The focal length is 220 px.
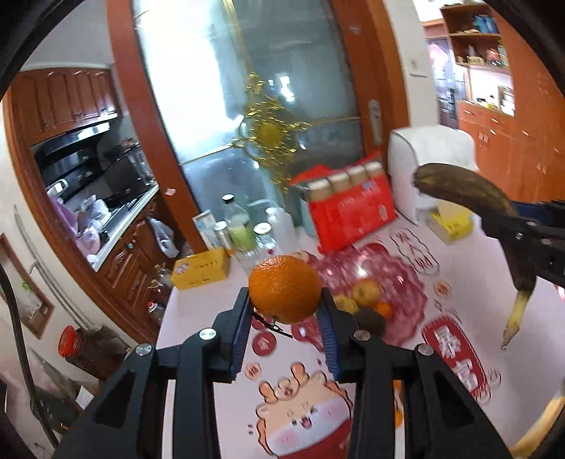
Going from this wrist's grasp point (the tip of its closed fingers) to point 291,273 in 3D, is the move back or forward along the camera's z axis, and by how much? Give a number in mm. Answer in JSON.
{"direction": "back", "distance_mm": 30}

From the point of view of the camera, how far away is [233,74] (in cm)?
48.8

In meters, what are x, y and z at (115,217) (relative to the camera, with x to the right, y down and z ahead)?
(-1.226, -0.162, 1.262)

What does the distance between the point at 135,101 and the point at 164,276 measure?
1.437 metres

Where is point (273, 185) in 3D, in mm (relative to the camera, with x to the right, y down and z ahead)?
(-27, -178, 708)

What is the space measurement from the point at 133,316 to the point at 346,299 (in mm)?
1328

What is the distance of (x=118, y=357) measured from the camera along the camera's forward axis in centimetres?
100.3

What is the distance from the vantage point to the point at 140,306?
4.074 ft

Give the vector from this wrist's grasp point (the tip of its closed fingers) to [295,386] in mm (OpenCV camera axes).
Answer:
(28, 242, 210)

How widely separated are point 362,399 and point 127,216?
6.080 feet

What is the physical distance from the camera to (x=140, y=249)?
1.436 m

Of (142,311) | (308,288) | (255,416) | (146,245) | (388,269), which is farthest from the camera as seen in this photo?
(146,245)

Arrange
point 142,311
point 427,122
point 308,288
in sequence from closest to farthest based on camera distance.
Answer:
point 308,288 → point 427,122 → point 142,311

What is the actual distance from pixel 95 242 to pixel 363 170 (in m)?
1.476

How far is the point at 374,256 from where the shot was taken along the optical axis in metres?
0.482

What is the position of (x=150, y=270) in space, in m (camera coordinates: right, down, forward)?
(-1.040, 0.251, 1.497)

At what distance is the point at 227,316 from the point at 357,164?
0.617m

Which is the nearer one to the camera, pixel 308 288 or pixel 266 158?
pixel 308 288

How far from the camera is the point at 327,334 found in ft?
0.288

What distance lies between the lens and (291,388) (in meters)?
0.339

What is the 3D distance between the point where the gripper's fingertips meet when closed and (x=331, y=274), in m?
0.390

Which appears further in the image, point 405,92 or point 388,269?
point 405,92

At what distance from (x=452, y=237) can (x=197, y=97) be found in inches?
33.67

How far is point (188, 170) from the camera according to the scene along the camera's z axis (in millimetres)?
630

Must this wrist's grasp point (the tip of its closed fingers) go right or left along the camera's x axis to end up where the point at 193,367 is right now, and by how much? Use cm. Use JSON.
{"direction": "left", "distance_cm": 2.8}

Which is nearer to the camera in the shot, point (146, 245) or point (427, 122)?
point (427, 122)

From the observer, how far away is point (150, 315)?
1.305 meters
